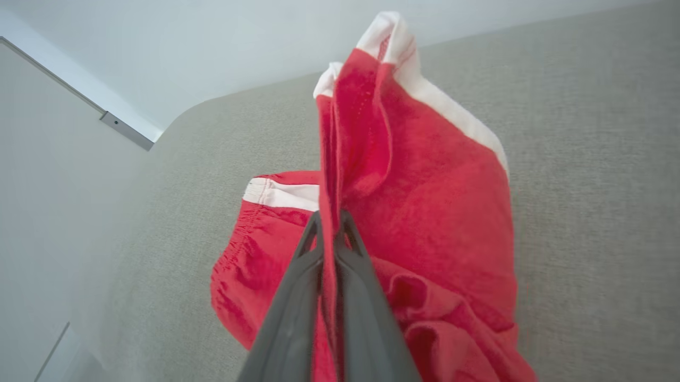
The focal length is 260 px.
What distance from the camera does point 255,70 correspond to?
63.5 cm

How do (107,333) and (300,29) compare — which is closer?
(107,333)

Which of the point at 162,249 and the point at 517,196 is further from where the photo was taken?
the point at 162,249

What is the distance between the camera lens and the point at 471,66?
26.7cm

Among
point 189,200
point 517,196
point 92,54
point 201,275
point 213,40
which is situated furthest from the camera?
point 92,54

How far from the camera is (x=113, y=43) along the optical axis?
718 mm

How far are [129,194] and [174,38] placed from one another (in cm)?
40.5

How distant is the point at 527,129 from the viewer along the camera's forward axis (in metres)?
0.20

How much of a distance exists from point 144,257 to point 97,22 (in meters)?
0.76

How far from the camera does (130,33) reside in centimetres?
66.4

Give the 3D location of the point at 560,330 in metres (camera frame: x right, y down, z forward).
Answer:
(0.117, 0.064, 0.134)

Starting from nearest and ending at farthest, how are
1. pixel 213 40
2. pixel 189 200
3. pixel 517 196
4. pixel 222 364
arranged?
pixel 517 196 < pixel 222 364 < pixel 189 200 < pixel 213 40

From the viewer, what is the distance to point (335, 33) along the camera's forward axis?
1.614 ft

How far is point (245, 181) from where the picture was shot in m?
0.33

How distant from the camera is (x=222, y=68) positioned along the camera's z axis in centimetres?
66.3

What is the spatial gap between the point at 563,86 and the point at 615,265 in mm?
151

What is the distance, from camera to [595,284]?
0.14m

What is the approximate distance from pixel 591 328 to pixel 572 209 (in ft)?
0.23

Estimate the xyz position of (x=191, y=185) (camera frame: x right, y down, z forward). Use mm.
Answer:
(-229, -38, 398)

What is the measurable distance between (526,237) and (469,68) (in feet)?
0.64

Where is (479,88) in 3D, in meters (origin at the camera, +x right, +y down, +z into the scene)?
(0.130, -0.115, 0.243)

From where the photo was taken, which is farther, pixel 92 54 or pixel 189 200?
pixel 92 54

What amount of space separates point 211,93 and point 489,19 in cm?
71.0
